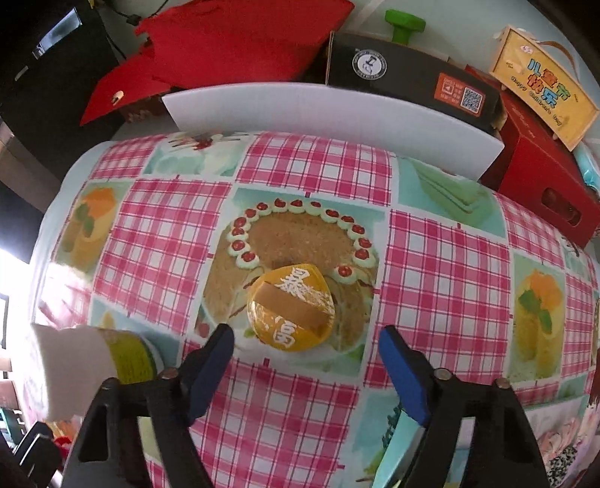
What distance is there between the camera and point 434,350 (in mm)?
129

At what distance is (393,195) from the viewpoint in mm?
161

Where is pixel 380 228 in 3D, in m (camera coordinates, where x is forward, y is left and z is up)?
(0.154, -0.053, 0.025)

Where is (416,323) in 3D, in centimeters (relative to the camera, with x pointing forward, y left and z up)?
(13.5, -7.4, -3.9)

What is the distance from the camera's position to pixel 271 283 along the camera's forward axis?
0.132m

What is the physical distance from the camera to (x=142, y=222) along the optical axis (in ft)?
0.546

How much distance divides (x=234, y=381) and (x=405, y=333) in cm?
11.5

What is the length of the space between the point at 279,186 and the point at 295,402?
0.498 ft

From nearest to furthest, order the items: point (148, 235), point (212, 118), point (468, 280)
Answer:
point (468, 280)
point (148, 235)
point (212, 118)

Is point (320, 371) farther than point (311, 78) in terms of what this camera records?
No

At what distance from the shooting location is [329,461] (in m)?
0.109

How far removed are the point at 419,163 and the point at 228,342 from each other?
0.202 meters

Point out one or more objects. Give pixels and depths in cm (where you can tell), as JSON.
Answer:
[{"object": "white board", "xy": [330, 124], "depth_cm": 20.0}, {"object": "yellow wooden box", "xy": [544, 86]}, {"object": "black box", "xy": [409, 75]}]

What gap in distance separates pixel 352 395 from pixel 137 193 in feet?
0.826

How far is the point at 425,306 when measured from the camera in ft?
0.453

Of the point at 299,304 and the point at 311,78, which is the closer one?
the point at 299,304

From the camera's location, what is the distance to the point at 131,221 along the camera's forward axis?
16.8 centimetres

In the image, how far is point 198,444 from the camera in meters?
0.114
